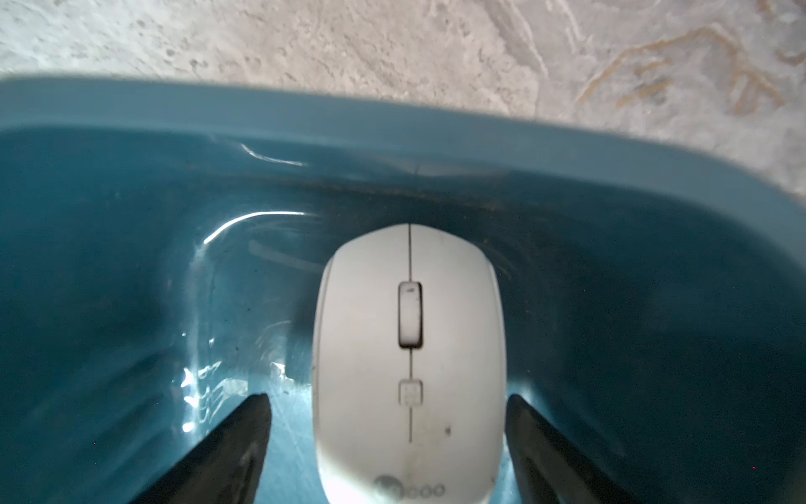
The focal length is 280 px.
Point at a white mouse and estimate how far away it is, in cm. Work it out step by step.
Location: (390, 289)
Opposite edges: (312, 364), (505, 364)
Apparent span = 505 - 312 = 193 px
Actual span: about 4.9 cm
Depth = focal length * actual span / apparent span = 280 * 4.9 / 193 = 7.1 cm
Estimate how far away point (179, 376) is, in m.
0.109
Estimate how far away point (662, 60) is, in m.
0.090
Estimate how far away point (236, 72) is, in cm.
9.5
